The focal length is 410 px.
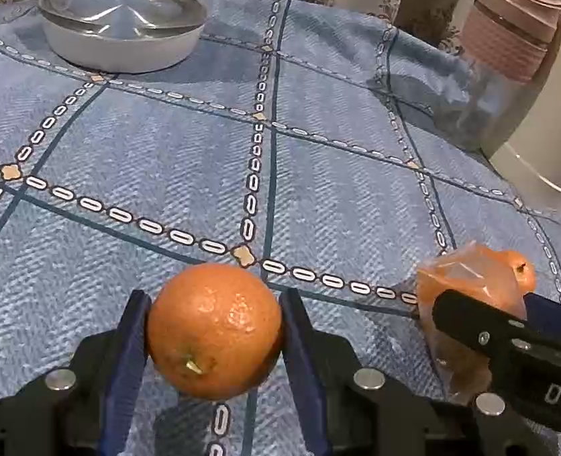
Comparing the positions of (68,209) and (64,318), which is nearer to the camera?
(64,318)

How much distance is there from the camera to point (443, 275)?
0.183m

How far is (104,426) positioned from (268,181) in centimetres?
19.0

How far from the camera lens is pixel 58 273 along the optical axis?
0.157 meters

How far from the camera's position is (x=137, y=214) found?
0.639ft

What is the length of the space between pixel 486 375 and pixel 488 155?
298mm

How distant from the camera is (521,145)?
363mm

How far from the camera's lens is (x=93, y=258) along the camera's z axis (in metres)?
0.169

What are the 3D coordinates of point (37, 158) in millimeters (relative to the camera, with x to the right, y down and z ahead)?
(-129, -36, 191)

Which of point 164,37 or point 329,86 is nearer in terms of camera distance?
point 164,37

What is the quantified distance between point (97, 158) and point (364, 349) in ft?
0.560

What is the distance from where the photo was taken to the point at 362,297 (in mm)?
211

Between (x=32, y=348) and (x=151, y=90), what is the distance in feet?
0.686

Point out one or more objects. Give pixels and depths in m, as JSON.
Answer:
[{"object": "orange", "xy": [214, 331], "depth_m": 0.101}]

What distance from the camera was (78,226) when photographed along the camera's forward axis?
0.176m

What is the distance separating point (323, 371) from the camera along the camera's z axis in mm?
85

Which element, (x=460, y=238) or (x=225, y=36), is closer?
(x=460, y=238)

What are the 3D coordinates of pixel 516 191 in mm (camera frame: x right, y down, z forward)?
(237, -30, 362)
